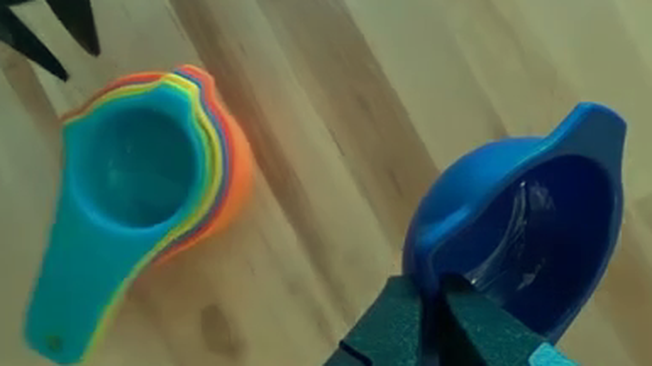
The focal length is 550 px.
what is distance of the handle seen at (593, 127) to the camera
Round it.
roughly 0.11 metres
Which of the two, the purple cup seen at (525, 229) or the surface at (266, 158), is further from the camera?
the surface at (266, 158)
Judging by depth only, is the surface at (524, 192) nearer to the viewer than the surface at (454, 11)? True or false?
true
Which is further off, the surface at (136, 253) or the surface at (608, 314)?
the surface at (608, 314)
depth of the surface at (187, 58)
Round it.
roughly 0.32 metres
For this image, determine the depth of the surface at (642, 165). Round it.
roughly 0.29 metres
